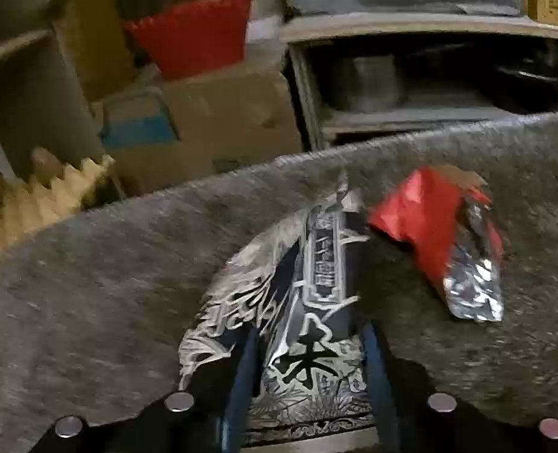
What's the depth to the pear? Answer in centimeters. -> Not in the image.
How far is the red wrapper at pixel column 436, row 230 to the point at column 351, row 107? Answer in centimeters. -> 62.0
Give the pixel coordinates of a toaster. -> Not in frame.
